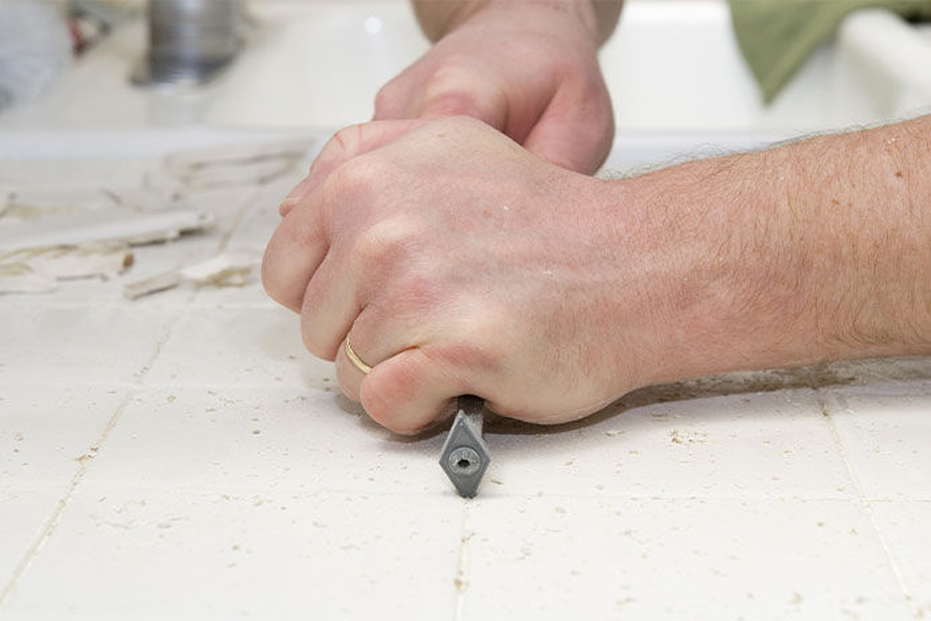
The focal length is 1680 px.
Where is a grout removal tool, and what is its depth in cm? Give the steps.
Pixel: (466, 447)
Edges: (463, 496), (470, 394)
Size in the image = sqrt((470 - 463)^2 + (496 - 394)^2) = 102 px
Real size ≈ 3.4 cm
Distance = focal length * real size / size in the image = 1680 * 3.4 / 102 = 56.0 cm
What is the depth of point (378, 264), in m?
0.586
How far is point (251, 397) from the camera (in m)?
0.632
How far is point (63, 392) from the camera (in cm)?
63.4
